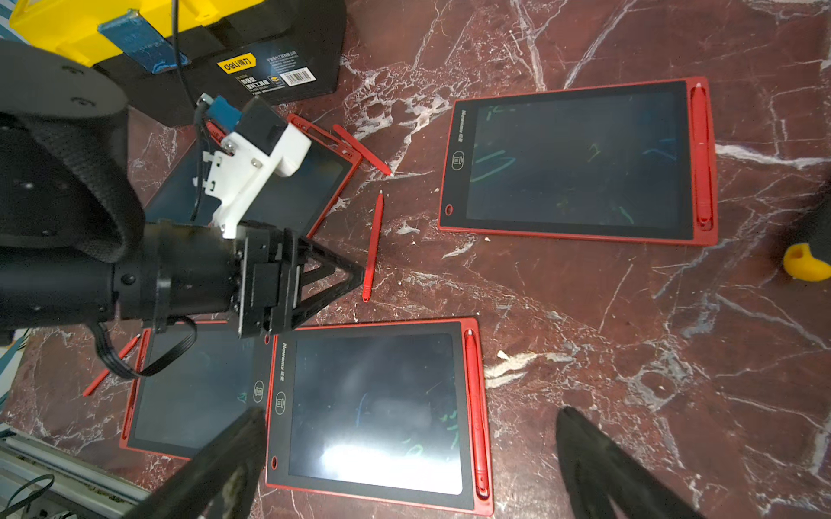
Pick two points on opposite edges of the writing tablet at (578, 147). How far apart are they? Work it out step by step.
Actual size ≈ 14.3 cm
Opposite edges: (578, 89), (578, 238)
Size in the image = 238 − 89 = 149 px
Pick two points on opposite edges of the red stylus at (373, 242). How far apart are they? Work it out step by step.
Actual size ≈ 11.8 cm
Opposite edges: (365, 301), (381, 190)
Size in the image = √((381 − 365)² + (301 − 190)²) = 112 px
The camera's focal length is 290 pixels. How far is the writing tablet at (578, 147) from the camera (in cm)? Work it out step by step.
Distance from the camera = focal length × actual size ÷ size in the image = 290 × 14.3 ÷ 149 = 27.8 cm
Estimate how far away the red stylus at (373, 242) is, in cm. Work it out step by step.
Distance from the camera = focal length × actual size ÷ size in the image = 290 × 11.8 ÷ 112 = 30.6 cm
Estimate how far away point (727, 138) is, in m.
0.243
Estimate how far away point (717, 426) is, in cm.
20.5
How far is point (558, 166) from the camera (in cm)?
27.7
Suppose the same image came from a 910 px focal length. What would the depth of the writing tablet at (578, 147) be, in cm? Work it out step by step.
Distance from the camera = focal length × actual size ÷ size in the image = 910 × 14.3 ÷ 149 = 87.3 cm
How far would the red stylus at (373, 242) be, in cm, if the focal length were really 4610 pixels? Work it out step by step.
Distance from the camera = focal length × actual size ÷ size in the image = 4610 × 11.8 ÷ 112 = 485.7 cm
